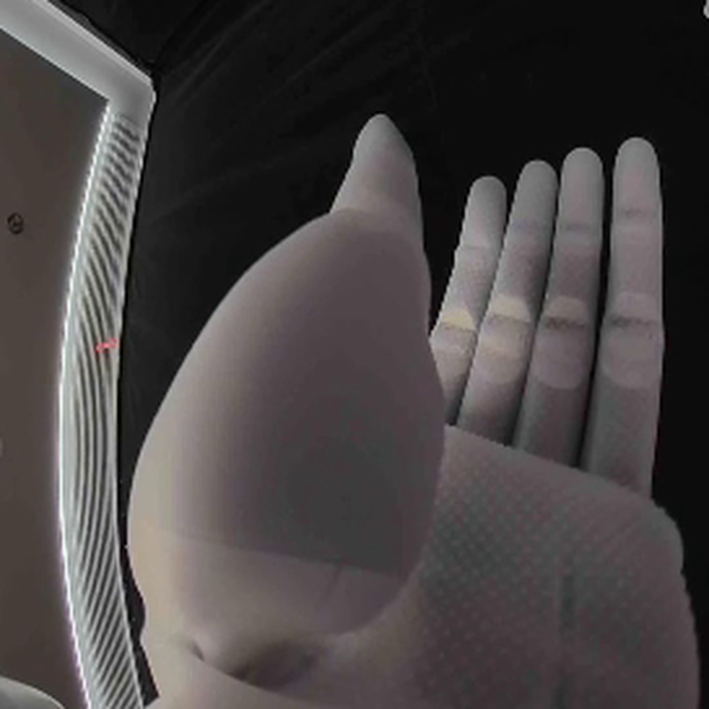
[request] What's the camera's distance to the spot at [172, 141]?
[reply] ~1.228 m
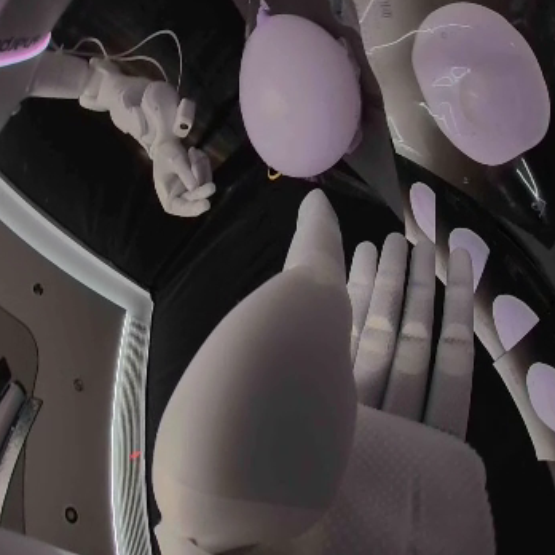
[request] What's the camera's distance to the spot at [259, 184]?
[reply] ~1.311 m
